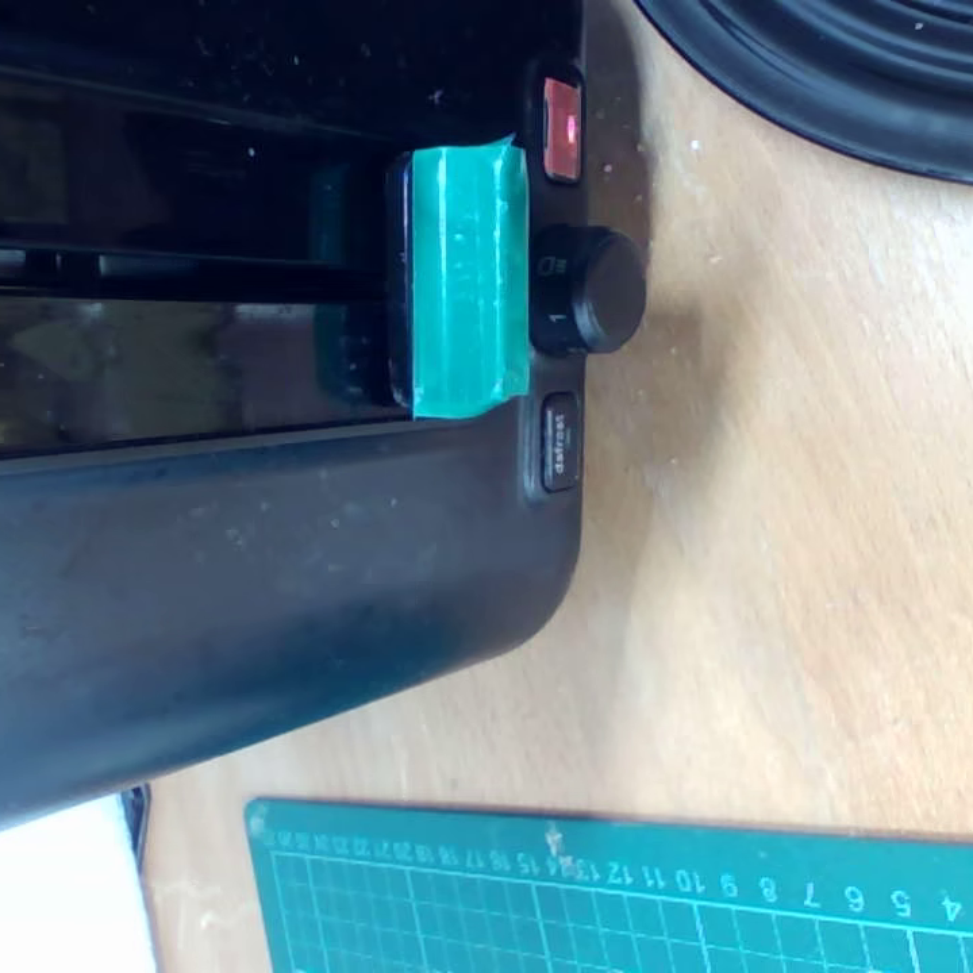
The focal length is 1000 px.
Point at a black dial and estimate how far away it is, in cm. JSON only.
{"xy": [588, 265], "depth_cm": 28.5}
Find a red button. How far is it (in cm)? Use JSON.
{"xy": [558, 92], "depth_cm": 29.7}
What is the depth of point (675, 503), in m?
0.350
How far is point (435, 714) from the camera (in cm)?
44.6
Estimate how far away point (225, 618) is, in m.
0.231
